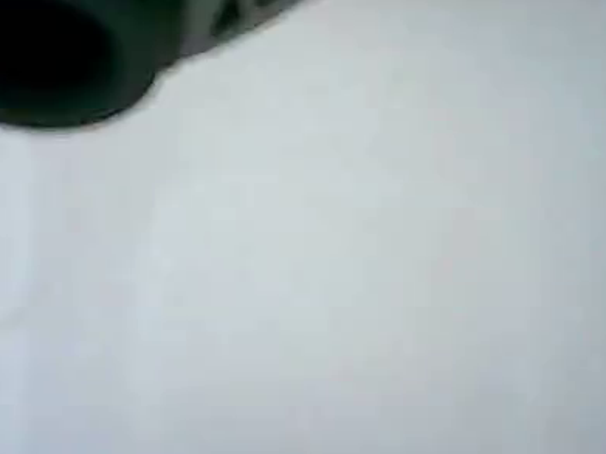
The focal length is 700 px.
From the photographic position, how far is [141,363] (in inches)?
9.19

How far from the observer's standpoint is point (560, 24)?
0.209m

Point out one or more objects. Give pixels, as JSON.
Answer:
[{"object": "black hollow sleeve", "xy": [27, 47]}]

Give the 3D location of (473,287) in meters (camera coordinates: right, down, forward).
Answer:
(0.055, 0.020, 0.227)

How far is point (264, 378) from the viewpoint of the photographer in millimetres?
234

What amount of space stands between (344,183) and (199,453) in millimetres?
106

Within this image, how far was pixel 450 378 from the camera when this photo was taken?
9.22 inches

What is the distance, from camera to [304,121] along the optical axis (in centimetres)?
21.6

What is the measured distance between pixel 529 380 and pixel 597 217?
58 mm

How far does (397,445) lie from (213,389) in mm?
66

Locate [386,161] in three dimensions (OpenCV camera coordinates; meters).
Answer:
(0.026, -0.020, 0.218)

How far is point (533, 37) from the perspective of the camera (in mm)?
210

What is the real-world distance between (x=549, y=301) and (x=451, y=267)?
34mm

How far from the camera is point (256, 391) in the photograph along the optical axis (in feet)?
0.773

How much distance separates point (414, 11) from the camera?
209 millimetres
